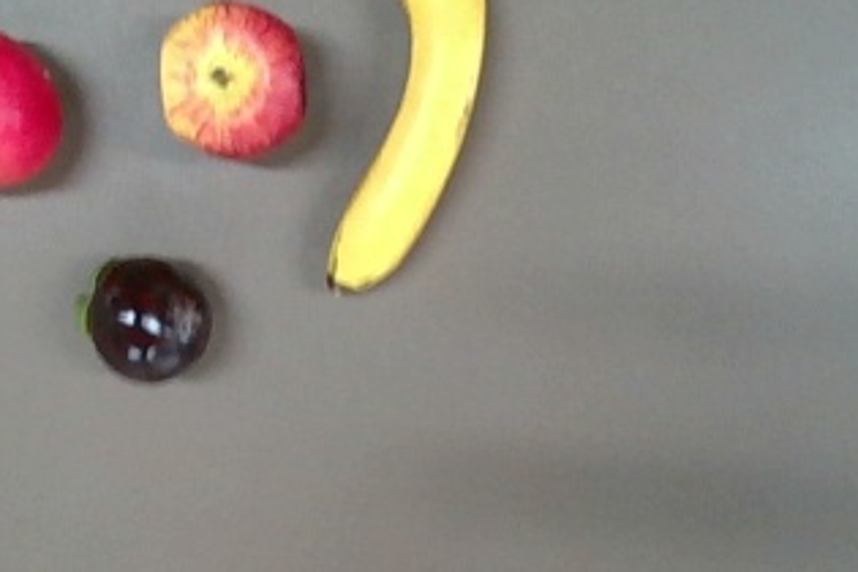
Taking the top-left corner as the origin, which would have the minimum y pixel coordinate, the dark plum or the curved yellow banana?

the curved yellow banana

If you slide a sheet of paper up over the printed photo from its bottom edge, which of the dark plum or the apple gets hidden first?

the dark plum

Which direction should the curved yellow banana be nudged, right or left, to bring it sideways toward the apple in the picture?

left

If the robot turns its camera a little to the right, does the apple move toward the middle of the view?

no

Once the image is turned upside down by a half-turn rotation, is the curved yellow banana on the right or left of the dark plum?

left

